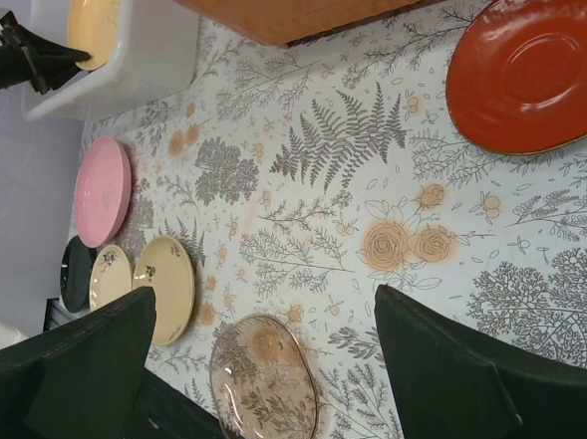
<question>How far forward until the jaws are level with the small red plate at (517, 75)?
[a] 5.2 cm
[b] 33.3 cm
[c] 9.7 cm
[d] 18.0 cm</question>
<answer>d</answer>
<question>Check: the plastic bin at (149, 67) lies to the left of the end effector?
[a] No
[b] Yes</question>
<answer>b</answer>
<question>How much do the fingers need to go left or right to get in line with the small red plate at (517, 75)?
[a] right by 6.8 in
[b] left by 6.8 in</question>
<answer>a</answer>
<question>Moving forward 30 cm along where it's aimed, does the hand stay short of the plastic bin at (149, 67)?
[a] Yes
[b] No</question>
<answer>a</answer>
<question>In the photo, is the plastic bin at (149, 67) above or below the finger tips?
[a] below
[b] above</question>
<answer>b</answer>
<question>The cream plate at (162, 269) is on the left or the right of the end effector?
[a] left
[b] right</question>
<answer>a</answer>
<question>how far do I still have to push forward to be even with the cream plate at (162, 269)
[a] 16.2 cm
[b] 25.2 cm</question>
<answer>b</answer>
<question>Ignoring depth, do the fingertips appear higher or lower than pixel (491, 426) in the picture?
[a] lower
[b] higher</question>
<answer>b</answer>
